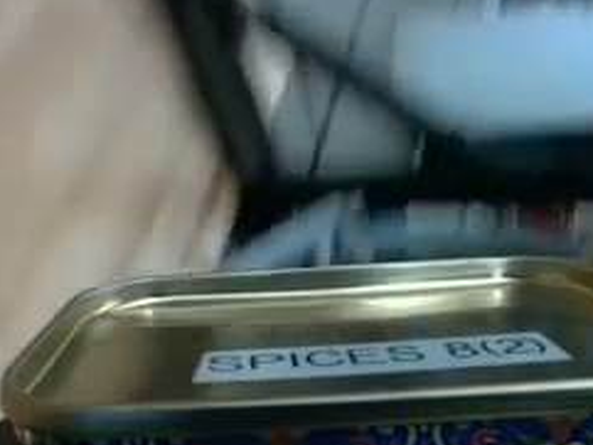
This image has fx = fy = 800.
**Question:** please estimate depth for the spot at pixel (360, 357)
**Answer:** The camera is 75mm from the spot at pixel (360, 357).

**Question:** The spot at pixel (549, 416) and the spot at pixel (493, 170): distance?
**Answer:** Looks like 584mm.

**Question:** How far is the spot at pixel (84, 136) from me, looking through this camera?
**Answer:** Close to 493mm.

